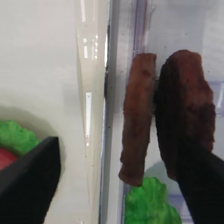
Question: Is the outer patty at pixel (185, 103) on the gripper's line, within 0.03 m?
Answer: no

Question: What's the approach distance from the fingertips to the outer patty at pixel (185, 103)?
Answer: Counting only the direction the gripper points, the outer patty at pixel (185, 103) is ahead of the jaw tips by 0.011 m.

